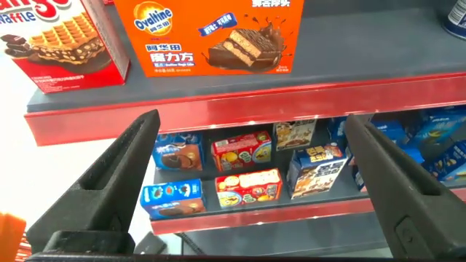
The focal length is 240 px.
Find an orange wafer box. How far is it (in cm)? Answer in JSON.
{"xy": [211, 36], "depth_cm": 23.9}
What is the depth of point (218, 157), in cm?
60.1
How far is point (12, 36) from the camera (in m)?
0.218
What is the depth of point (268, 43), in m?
0.244
